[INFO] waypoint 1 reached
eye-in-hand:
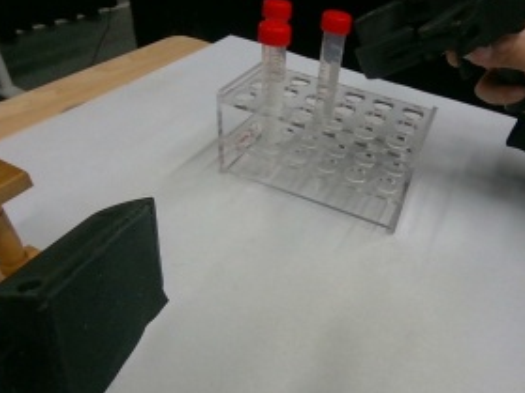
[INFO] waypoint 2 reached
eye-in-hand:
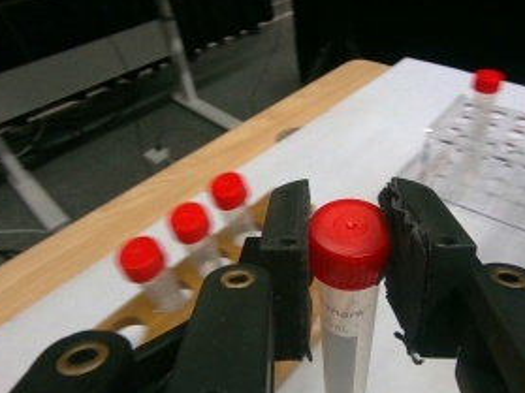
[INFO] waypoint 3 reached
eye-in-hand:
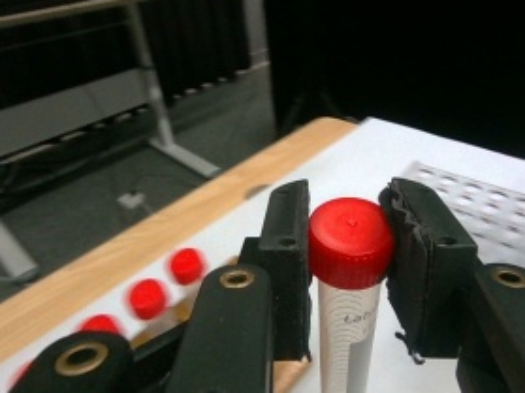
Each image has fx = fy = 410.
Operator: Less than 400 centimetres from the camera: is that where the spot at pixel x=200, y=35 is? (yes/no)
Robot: yes
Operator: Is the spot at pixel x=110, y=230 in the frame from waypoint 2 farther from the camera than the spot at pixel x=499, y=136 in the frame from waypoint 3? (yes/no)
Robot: no
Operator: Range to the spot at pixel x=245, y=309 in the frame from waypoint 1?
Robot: around 25.3 centimetres
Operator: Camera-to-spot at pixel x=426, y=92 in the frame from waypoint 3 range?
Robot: around 118.3 centimetres
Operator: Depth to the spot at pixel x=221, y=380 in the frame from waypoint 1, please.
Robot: around 21.8 centimetres
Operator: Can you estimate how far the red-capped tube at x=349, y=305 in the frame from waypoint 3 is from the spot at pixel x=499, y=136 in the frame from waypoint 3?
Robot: around 112.9 centimetres
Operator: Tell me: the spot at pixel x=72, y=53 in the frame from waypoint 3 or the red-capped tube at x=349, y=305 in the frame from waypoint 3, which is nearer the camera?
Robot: the red-capped tube at x=349, y=305 in the frame from waypoint 3
